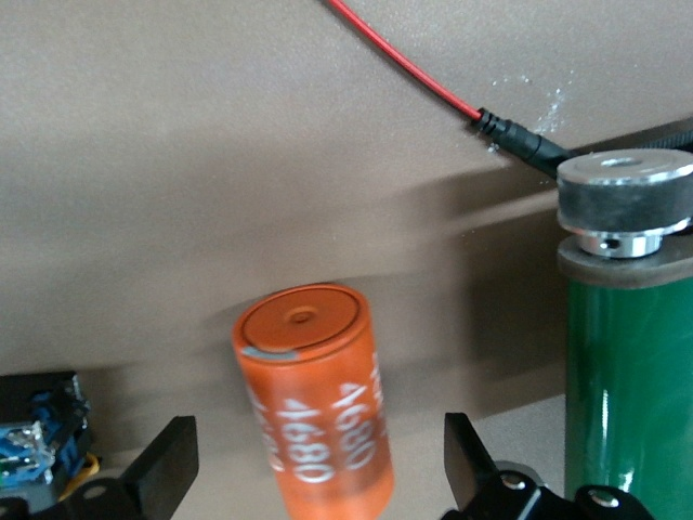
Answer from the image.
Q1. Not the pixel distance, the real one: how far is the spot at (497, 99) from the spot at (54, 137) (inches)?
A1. 5.6 in.

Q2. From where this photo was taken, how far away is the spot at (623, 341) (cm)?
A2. 10.6 cm.

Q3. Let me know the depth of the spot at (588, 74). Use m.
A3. 0.147 m.

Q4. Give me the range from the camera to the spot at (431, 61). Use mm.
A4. 137 mm.

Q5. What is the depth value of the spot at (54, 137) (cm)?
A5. 12.6 cm.

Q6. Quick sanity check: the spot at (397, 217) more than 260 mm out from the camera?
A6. No.

